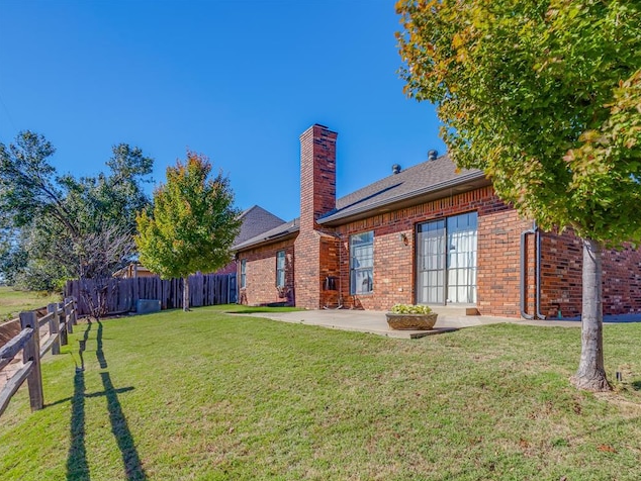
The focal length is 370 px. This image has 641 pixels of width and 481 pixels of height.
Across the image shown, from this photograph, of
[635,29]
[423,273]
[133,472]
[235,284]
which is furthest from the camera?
[235,284]

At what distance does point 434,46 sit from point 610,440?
350cm

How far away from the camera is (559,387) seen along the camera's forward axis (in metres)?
3.30

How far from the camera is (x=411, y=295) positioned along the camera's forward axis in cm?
875

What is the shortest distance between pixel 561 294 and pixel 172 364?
682 cm

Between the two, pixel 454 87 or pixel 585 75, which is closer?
pixel 585 75

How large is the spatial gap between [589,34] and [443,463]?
309 cm

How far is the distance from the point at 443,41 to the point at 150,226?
1249 centimetres

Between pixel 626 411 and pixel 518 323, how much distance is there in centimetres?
307

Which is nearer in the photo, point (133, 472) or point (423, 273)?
point (133, 472)

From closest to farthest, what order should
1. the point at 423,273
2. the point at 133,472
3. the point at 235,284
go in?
the point at 133,472 < the point at 423,273 < the point at 235,284

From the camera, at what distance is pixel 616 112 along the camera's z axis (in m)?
2.34

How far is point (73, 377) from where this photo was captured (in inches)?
227

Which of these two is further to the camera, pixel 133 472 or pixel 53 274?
pixel 53 274

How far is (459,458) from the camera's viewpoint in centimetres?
254

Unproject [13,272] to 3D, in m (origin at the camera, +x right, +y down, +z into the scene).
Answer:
(-20.28, 2.10, 24.15)

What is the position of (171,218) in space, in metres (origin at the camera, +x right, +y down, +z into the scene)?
(-5.18, -0.76, 12.70)

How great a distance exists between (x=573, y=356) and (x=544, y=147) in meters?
2.48

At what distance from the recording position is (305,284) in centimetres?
1188

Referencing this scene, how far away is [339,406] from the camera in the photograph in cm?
346

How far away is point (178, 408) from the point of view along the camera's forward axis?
12.9 feet

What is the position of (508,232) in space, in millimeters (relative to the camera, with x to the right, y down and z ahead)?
(3446, -140, 6715)

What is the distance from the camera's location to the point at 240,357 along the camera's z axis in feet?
17.7
